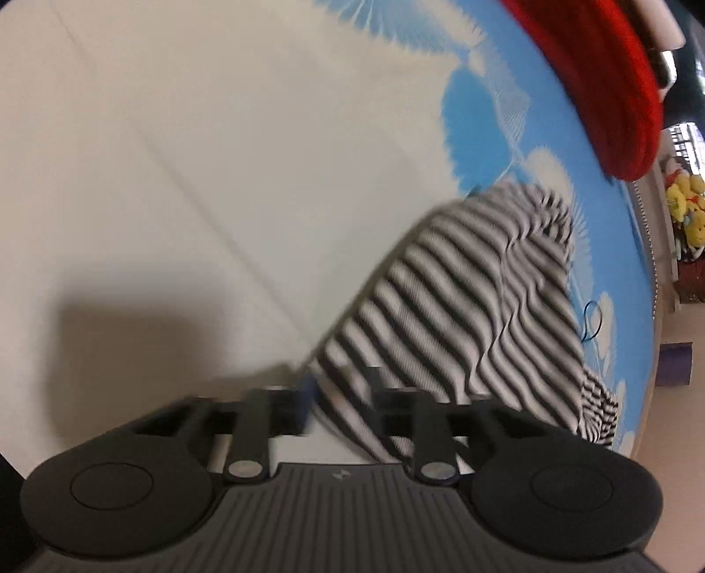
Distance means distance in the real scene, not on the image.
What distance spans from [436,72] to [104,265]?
0.319m

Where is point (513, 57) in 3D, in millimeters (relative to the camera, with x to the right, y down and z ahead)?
(271, -386, 370)

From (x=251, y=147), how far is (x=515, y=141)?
0.318 m

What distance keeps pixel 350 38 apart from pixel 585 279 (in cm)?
47.8

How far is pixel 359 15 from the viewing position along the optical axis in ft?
0.710

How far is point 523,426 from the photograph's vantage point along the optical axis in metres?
0.075

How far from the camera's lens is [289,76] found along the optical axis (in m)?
0.184

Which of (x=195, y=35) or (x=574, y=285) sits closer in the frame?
(x=195, y=35)

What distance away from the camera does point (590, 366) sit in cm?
43.6

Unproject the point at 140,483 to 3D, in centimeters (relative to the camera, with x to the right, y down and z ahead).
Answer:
(-4.1, 3.7, 4.8)

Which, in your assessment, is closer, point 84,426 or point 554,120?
point 84,426

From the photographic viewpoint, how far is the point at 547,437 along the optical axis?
64 mm

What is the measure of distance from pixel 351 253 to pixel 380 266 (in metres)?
0.022

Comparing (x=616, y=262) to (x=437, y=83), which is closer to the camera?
(x=437, y=83)

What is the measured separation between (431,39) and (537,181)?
0.217 m

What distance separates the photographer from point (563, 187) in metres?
0.401

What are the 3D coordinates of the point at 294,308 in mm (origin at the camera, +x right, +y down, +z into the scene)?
(-29, 6, 184)

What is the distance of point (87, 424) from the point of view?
12.2cm

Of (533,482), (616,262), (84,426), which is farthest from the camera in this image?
(616,262)

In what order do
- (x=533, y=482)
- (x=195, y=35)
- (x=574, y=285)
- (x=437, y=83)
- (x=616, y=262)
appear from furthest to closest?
1. (x=616, y=262)
2. (x=574, y=285)
3. (x=437, y=83)
4. (x=195, y=35)
5. (x=533, y=482)

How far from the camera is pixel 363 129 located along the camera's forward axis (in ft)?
0.695

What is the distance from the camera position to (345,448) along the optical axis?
19.3 centimetres

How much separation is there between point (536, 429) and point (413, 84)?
28.0 centimetres
